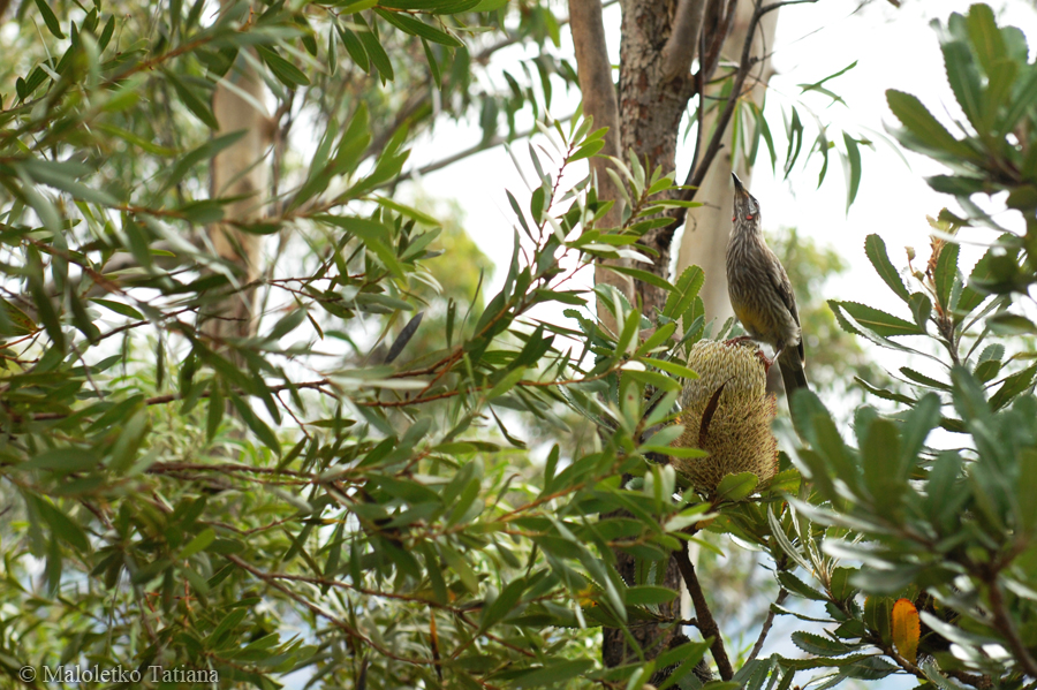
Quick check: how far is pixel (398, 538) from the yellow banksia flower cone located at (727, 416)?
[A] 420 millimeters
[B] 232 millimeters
A
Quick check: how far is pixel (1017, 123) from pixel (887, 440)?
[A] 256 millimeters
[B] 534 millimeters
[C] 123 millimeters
A
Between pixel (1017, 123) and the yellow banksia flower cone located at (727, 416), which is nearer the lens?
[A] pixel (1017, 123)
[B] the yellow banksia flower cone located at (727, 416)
A
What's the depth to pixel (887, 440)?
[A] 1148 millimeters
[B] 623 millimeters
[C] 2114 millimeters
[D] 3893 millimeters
B
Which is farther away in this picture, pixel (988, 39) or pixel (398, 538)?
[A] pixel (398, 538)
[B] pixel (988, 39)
A
